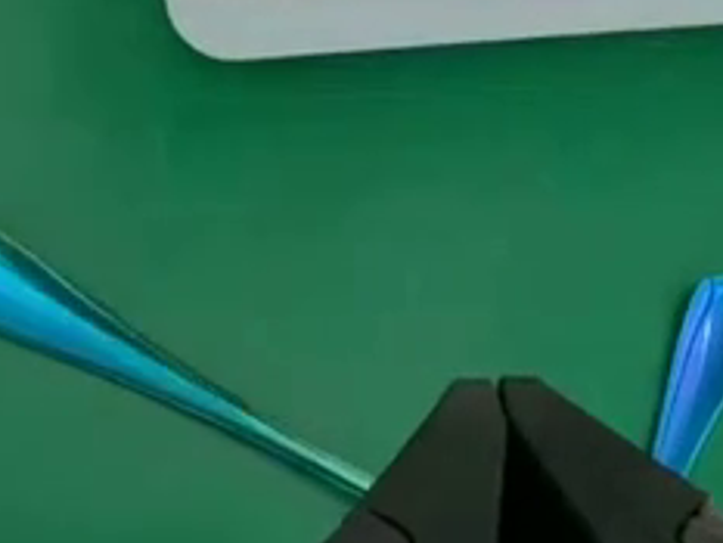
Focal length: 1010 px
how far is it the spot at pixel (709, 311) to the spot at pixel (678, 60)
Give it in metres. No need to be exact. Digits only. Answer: 0.07
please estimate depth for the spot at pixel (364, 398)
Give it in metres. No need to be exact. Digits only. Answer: 0.21
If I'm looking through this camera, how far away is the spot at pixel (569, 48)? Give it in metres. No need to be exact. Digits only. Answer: 0.25
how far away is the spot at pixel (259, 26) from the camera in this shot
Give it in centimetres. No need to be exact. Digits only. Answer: 21
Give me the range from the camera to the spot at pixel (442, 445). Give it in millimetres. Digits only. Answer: 86
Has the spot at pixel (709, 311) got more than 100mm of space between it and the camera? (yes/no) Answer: yes
